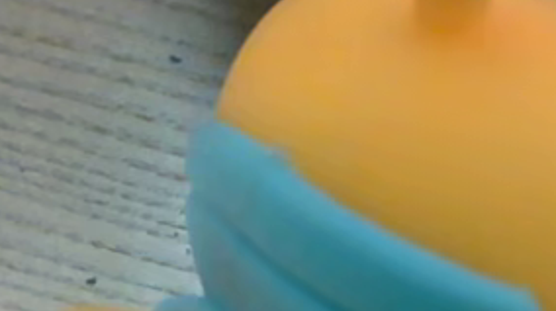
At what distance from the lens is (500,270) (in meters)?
0.06

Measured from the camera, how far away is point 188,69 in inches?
3.81

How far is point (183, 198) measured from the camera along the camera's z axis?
10.6 centimetres

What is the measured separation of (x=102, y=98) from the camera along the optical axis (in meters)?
0.10

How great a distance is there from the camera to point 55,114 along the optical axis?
0.10 metres

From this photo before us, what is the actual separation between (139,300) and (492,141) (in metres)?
0.08

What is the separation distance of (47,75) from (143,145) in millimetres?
17

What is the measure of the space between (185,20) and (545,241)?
0.197ft

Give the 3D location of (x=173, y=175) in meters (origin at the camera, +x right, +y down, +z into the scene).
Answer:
(-0.016, 0.003, 0.104)

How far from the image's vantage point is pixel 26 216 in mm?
114

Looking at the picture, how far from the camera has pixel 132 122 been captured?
0.10 m

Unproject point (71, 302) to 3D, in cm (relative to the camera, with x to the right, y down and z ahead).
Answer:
(-3.6, 2.6, 12.0)

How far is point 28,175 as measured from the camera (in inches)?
4.36

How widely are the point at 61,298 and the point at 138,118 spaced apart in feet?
0.13

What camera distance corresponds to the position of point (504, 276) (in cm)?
5.5

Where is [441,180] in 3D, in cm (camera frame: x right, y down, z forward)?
(1.5, 0.2, 5.6)
